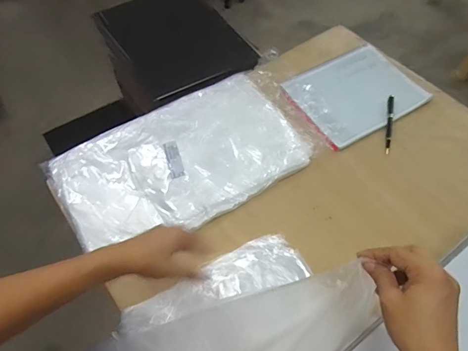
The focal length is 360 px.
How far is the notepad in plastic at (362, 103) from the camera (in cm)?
81.3
